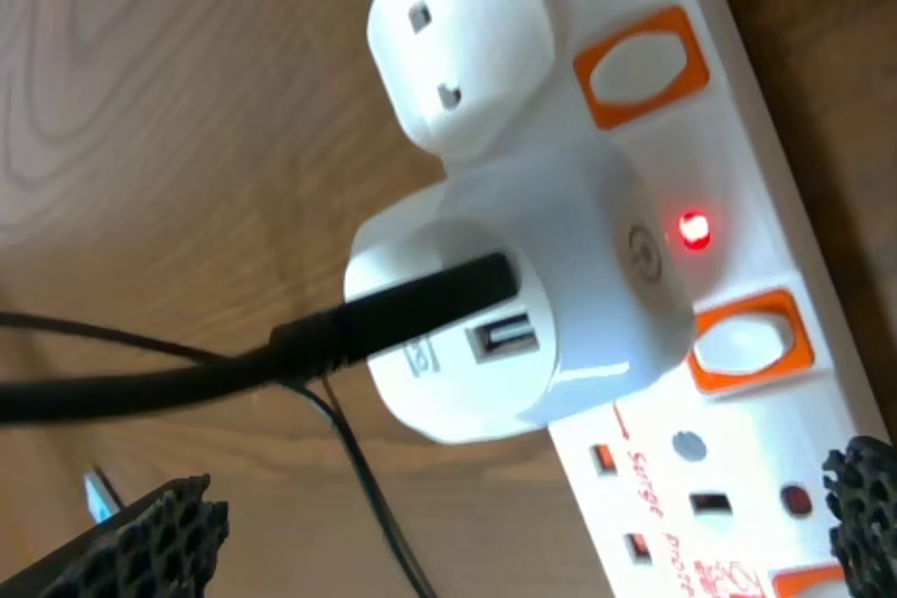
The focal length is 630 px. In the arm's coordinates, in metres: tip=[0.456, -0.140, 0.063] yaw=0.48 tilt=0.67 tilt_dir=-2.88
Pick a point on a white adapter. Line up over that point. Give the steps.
White adapter: at (575, 344)
Going straight down, the gripper lands at: (637, 398)
Gap right in the image ≈ 0.004 m
Gap up in the image ≈ 0.024 m
Image right, in the arm's axes = (cos(yaw), sin(yaw)) = (cos(0.48), sin(0.48)) = (0.887, 0.462)
Image up, in the arm's axes = (-sin(yaw), cos(yaw)) = (-0.462, 0.887)
Move = gap right × image right + gap up × image up = 0.004 × (0.887, 0.462) + 0.024 × (-0.462, 0.887) = (-0.008, 0.023) m
Goal = tip + move = (0.456, -0.140) + (-0.008, 0.023) = (0.448, -0.117) m
Distance to move = √((-0.008)² + 0.023²) = 0.024 m
Lined up before the move (within 0.02 m)? 0.024 ≥ 0.02, so no
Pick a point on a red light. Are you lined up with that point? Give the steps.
Red light: at (695, 224)
Going straight down, the gripper lands at: (637, 398)
Gap right in the image ≈ 0.009 m
Gap up in the image ≈ 0.037 m
Image right, in the arm's axes = (cos(yaw), sin(yaw)) = (cos(0.48), sin(0.48)) = (0.887, 0.462)
Image up, in the arm's axes = (-sin(yaw), cos(yaw)) = (-0.462, 0.887)
Move = gap right × image right + gap up × image up = 0.009 × (0.887, 0.462) + 0.037 × (-0.462, 0.887) = (-0.009, 0.037) m
Goal = tip + move = (0.456, -0.140) + (-0.009, 0.037) = (0.447, -0.103) m
Distance to move = √((-0.009)² + 0.037²) = 0.038 m
Lined up (within 0.02 m)? 0.038 ≥ 0.02, so no
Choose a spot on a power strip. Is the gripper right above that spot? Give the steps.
Power strip: at (575, 45)
Going straight down, the gripper lands at: (637, 398)
Gap right in the image ≈ -0.016 m
Gap up in the image ≈ 0.069 m
Image right, in the arm's axes = (cos(yaw), sin(yaw)) = (cos(0.48), sin(0.48)) = (0.887, 0.462)
Image up, in the arm's axes = (-sin(yaw), cos(yaw)) = (-0.462, 0.887)
Move = gap right × image right + gap up × image up = -0.016 × (0.887, 0.462) + 0.069 × (-0.462, 0.887) = (-0.046, 0.054) m
Goal = tip + move = (0.456, -0.140) + (-0.046, 0.054) = (0.410, -0.086) m
Distance to move = √((-0.046)² + 0.054²) = 0.071 m
Lined up (within 0.02 m)? 0.071 ≥ 0.02, so no
